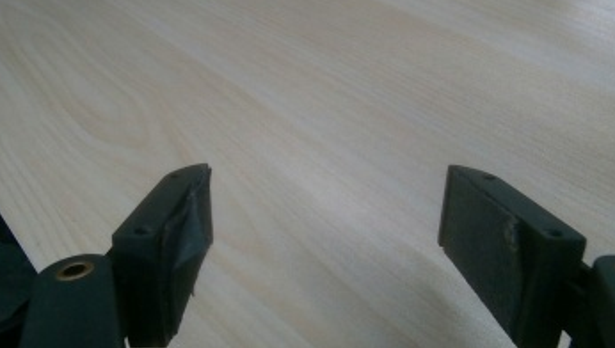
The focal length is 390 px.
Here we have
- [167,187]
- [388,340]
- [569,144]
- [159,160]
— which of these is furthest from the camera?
[159,160]

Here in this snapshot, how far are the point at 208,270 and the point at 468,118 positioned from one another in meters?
0.116

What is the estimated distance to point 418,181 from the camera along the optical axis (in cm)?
14.5

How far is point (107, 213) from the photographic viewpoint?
15.6 centimetres

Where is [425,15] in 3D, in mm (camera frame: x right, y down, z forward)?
(56, -76, 184)

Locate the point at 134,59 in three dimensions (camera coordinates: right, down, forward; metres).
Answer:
(-0.092, -0.061, 0.198)

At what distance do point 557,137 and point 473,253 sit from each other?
0.277 ft

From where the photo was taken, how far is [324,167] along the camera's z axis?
153 mm

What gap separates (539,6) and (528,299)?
0.521ft

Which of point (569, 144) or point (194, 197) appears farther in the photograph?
point (569, 144)

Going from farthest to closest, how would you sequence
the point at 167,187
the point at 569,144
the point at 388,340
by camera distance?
the point at 569,144 → the point at 388,340 → the point at 167,187

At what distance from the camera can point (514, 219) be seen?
7.5 centimetres

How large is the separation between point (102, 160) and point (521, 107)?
7.01 inches

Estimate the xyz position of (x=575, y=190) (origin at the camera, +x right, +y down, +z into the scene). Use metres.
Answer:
(0.092, 0.006, 0.136)

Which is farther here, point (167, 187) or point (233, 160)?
point (233, 160)

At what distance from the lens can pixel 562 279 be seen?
0.228ft

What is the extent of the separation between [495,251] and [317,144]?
8.8 cm

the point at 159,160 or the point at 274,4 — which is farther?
the point at 274,4

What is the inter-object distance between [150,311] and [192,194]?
0.025m

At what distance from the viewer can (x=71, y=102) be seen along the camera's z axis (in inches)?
7.48

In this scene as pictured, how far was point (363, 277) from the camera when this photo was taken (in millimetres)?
131

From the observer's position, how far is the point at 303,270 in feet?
0.443

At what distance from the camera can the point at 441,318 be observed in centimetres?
12.3
